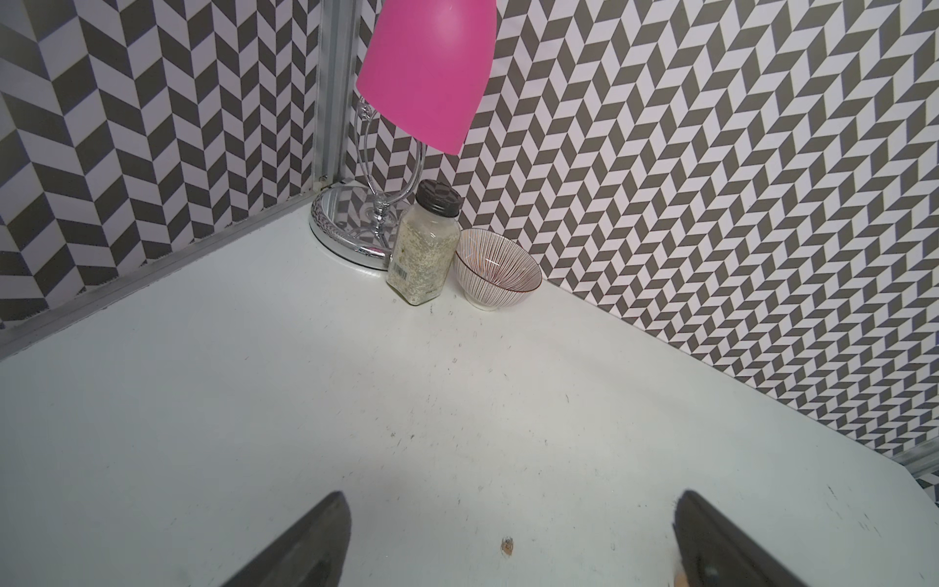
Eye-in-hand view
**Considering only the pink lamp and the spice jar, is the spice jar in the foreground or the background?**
the background

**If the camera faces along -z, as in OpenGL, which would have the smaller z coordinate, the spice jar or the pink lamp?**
the spice jar

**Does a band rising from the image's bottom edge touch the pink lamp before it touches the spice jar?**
no

